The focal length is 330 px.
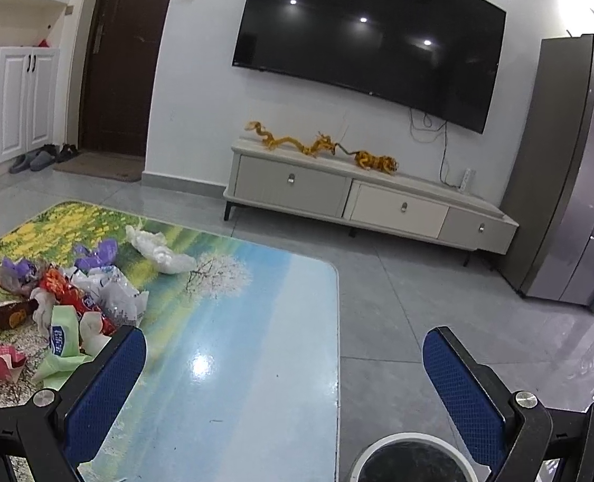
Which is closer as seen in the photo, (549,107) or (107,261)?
(107,261)

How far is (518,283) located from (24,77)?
373.6cm

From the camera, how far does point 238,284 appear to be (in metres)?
0.473

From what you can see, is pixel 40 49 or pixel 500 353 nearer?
pixel 500 353

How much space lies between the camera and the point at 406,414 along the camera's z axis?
2.714 ft

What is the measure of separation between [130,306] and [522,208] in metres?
2.230

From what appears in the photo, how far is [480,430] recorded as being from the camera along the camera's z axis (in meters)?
0.069

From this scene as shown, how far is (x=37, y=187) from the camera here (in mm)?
1632

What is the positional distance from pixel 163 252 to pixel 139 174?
6.410ft

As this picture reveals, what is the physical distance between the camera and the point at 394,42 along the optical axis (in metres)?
1.536

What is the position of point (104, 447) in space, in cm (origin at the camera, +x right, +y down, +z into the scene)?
(-16.3, 18.0, 20.4)

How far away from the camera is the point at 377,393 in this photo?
35.20 inches

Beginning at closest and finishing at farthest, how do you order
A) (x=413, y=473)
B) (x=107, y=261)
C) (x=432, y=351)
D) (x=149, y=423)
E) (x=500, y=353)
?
(x=432, y=351) → (x=149, y=423) → (x=107, y=261) → (x=413, y=473) → (x=500, y=353)

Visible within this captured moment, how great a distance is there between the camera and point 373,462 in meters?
0.491

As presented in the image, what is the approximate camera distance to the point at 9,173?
67.23 inches

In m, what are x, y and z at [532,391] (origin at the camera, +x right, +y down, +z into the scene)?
(0.959, 0.608, 0.961)

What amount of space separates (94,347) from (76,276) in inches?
3.96

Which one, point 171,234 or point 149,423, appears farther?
point 171,234

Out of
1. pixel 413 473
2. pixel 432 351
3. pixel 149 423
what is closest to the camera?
pixel 432 351

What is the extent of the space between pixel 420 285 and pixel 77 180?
2229mm

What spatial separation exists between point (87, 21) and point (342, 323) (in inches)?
117.77

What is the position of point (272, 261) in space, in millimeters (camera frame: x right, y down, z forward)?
(-42, 34, 551)

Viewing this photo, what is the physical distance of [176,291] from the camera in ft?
1.392
